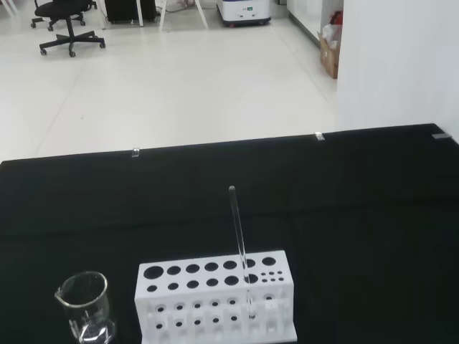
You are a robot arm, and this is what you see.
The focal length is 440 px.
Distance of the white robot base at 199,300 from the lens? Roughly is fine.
About 63 centimetres.

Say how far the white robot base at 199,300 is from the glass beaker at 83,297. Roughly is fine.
Just about 18 centimetres.

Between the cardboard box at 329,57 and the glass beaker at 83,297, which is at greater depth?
The farther one is the cardboard box.

